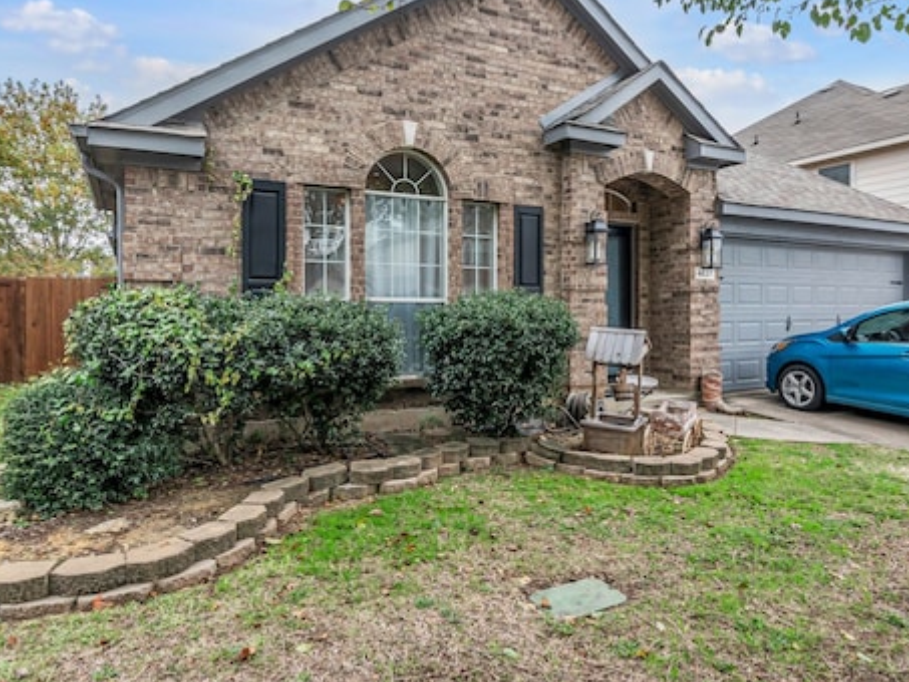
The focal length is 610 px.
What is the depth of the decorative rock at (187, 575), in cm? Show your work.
Edge pixels: (155, 589), (216, 565)
True span ≈ 37.2 cm
Apparent span = √((216 − 155)² + (589 − 565)²) = 66 px
Depth = focal length × true span / apparent span = 610 × 37.2 / 66 = 343.8 cm
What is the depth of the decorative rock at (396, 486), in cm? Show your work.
Edge pixels: (379, 488), (417, 483)
True span ≈ 32.5 cm
Apparent span = √((417 − 379)² + (488 − 483)²) = 38 px
Depth = focal length × true span / apparent span = 610 × 32.5 / 38 = 521.7 cm
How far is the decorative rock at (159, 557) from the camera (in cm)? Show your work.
Edge pixels: (126, 570), (193, 551)
True span ≈ 39.3 cm
Apparent span = √((193 − 126)² + (570 − 551)²) = 70 px
Depth = focal length × true span / apparent span = 610 × 39.3 / 70 = 342.5 cm
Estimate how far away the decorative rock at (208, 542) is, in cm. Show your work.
Edge pixels: (192, 548), (236, 529)
True span ≈ 28.8 cm
Apparent span = √((236 − 192)² + (548 − 529)²) = 48 px
Depth = focal length × true span / apparent span = 610 × 28.8 / 48 = 366.0 cm
